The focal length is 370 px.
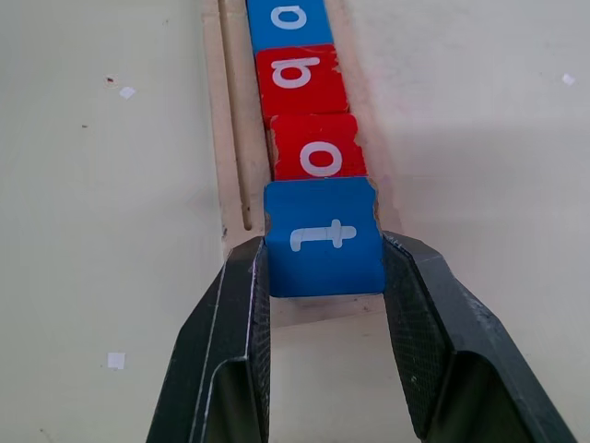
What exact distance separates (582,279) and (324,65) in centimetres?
11.3

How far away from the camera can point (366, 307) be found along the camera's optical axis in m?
0.107

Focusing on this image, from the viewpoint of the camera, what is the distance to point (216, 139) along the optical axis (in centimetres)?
12.6

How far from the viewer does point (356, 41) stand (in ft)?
0.474

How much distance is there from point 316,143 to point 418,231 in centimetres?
4.4

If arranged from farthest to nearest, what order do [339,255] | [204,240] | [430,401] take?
[204,240] > [339,255] > [430,401]

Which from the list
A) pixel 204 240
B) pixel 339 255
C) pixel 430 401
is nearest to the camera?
pixel 430 401

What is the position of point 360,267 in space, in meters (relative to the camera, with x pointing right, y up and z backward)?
(0.018, -0.012, -0.093)

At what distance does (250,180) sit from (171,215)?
28 mm

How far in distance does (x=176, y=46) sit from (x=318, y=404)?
0.136 m

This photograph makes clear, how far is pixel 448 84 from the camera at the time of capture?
0.141 metres

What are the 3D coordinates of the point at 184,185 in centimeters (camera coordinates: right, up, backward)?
(-3.6, 1.2, -12.3)

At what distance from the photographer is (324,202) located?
0.100 m

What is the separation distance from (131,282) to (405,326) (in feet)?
0.269

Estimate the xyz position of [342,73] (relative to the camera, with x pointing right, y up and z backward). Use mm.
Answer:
(20, 57, -139)

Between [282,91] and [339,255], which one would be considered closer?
[339,255]

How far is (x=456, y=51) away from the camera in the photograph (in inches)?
5.78

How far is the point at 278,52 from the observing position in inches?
5.23

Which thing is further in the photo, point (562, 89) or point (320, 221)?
point (562, 89)

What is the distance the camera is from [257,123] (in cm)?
12.8

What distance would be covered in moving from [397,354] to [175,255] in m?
0.072

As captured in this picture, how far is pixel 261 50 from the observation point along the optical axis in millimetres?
133
